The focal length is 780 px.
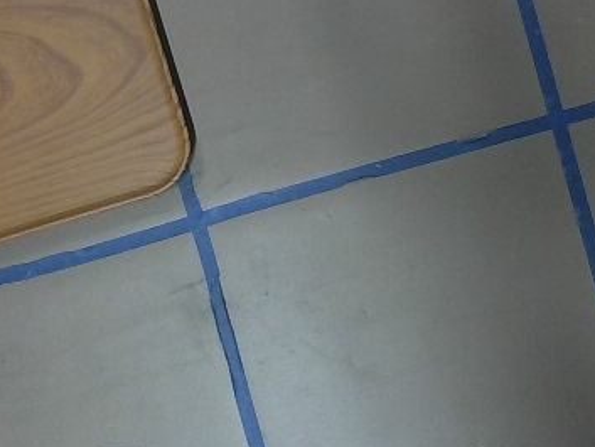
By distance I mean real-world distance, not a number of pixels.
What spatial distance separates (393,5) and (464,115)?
84 mm

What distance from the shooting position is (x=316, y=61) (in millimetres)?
501

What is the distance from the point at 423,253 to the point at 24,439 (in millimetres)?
288

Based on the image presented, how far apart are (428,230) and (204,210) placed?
0.146 metres

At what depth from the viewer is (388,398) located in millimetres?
508

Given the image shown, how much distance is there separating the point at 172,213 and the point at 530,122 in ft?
0.781

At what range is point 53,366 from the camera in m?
0.520

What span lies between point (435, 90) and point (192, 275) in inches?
7.79

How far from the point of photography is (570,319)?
0.499 meters

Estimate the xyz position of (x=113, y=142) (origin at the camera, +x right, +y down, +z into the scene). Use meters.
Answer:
(-0.119, -0.053, 0.508)

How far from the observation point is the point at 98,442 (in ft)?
1.708

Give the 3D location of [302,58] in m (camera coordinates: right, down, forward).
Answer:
(0.003, -0.107, 0.501)

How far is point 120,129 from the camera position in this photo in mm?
507

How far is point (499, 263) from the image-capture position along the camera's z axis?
49.9 centimetres

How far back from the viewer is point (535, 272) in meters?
0.498

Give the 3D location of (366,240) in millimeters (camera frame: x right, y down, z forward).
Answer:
(45, 11, 504)

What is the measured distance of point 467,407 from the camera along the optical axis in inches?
19.88

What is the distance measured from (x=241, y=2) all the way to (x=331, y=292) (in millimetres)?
197
